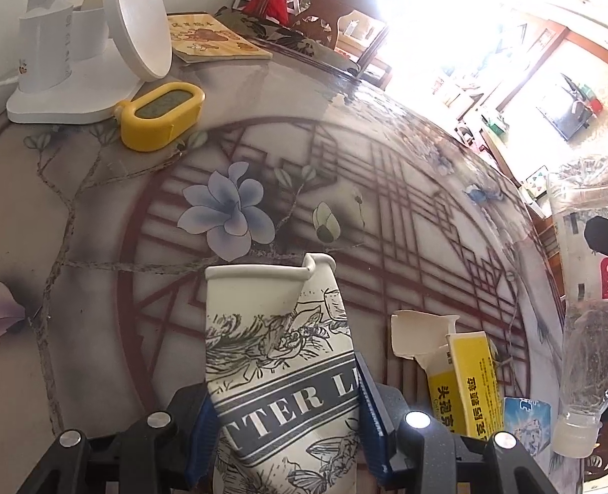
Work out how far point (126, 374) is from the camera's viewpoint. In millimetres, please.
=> Its depth is about 128 mm.
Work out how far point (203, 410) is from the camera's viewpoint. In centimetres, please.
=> The camera is 7.2 cm from point (203, 410).
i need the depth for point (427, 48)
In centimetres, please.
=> Looks like 397.8 cm.
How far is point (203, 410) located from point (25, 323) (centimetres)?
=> roughly 13.3 cm
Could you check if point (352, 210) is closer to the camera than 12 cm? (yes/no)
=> no
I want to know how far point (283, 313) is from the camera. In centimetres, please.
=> I'd estimate 8.3 cm.
